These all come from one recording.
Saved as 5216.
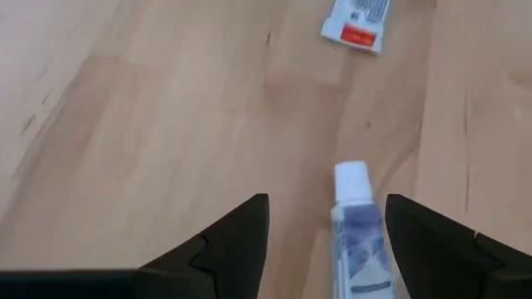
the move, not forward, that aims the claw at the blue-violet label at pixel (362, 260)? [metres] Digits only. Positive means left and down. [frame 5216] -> -0.016, +0.031
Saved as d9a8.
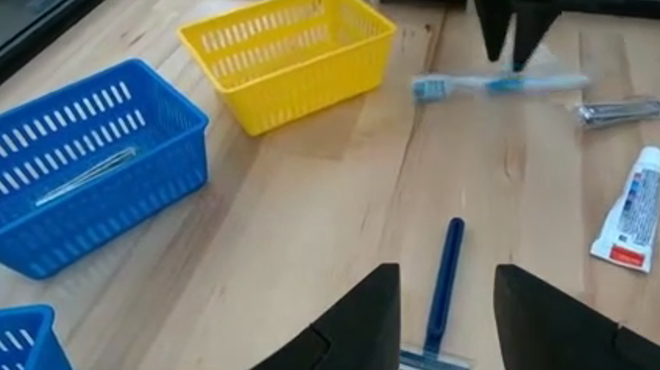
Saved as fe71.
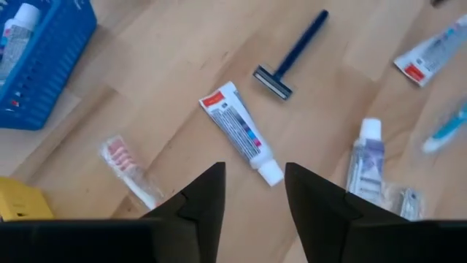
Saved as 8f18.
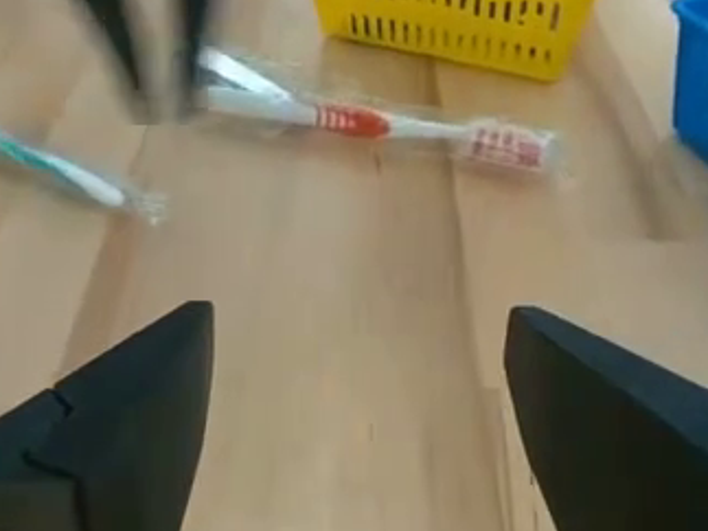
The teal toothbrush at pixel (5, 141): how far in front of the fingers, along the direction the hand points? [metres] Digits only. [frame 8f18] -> 0.206
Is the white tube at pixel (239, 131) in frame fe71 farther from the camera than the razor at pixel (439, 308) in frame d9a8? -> no
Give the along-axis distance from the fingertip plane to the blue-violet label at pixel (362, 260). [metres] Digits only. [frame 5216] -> 0.013
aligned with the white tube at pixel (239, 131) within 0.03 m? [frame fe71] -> yes
